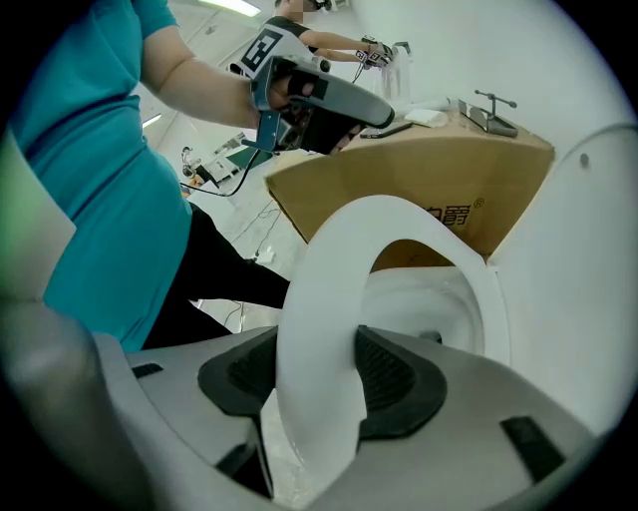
(1) Guess how far the toilet seat at [328, 260] is from the lens. Answer in a sentence.
Solution: In this image, the depth of the toilet seat at [328, 260] is roughly 10.3 cm.
(2) The spot at [284, 265] or the spot at [206, 208]: which one is farther away from the camera? Answer in a sentence.
Solution: Depth comparison of the spot at [284, 265] and the spot at [206, 208]: the farther is the spot at [206, 208].
(3) Please tell me whether the spot at [392, 260] or the spot at [428, 185] is farther from the camera. Answer in a sentence.
Solution: Of the two, the spot at [392, 260] and the spot at [428, 185], the farther is the spot at [392, 260].
(4) Quick one: the spot at [281, 170] or the spot at [230, 175], which is farther out from the camera? Answer in a sentence.
Solution: Looking at the spot at [230, 175] and the spot at [281, 170], the one further back is the spot at [230, 175].
(5) How far away does the spot at [363, 169] sit from the point where this was shot? Answer in a sentence.
Solution: The z-distance from the camera to the spot at [363, 169] is 31.2 cm.
(6) what is distance between the toilet seat at [328, 260] and the spot at [428, 185]
Answer in a sentence.
Solution: The spot at [428, 185] lies at a distance from the toilet seat at [328, 260] of about 37.3 cm.
